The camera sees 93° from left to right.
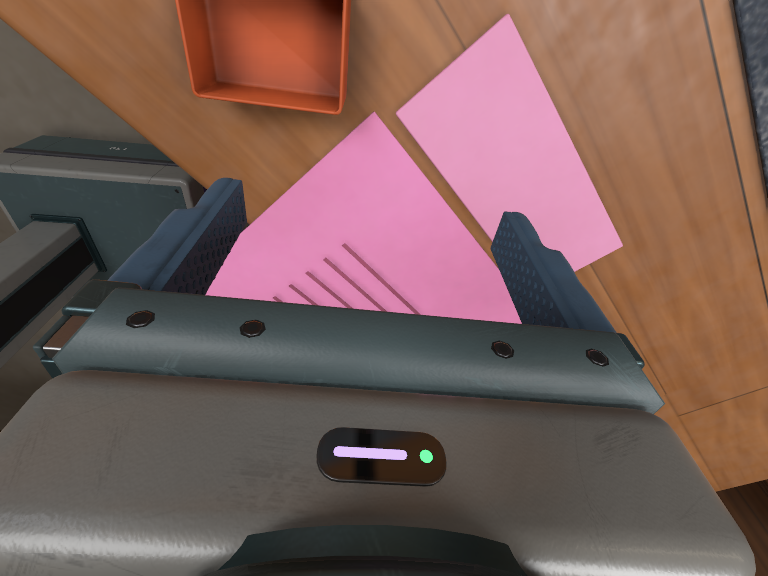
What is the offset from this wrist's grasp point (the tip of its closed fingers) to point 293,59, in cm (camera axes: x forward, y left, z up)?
(18.5, 8.2, 18.5)

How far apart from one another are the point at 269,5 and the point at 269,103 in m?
0.09

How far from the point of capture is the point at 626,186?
1.417ft

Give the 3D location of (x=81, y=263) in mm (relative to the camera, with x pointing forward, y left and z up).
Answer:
(1007, 836, 68)

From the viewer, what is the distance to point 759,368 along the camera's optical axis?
65.0 cm

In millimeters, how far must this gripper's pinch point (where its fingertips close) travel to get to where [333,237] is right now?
317

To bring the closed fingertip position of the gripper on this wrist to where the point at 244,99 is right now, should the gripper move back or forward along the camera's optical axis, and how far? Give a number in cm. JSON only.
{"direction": "forward", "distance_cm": 16.1}

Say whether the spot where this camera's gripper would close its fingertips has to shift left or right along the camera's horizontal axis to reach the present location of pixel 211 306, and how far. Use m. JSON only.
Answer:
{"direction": "left", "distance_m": 0.031}

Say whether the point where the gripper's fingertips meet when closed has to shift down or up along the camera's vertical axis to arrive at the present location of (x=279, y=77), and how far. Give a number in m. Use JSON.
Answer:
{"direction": "up", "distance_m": 0.174}

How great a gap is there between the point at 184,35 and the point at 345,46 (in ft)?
0.42

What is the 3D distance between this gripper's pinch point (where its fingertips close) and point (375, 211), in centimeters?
29.3

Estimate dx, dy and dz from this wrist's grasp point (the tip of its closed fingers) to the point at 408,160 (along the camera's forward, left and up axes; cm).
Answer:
(24.7, -3.2, 11.1)

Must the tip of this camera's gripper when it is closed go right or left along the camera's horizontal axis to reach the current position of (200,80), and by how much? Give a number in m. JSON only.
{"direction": "left", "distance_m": 0.159}

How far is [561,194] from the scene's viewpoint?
17.02 inches

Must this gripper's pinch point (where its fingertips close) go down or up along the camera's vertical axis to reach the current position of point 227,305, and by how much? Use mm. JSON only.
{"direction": "down", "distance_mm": 35}

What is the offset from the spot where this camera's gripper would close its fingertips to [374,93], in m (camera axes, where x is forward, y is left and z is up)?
(0.207, 0.005, 0.164)

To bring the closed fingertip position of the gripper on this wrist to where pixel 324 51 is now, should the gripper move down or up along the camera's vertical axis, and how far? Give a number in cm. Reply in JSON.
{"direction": "up", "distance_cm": 19.0}

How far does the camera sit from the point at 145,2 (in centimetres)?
32.1

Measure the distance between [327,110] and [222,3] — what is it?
128 millimetres

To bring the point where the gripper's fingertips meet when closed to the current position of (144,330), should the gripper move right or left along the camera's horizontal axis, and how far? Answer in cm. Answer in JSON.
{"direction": "left", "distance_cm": 4.0}
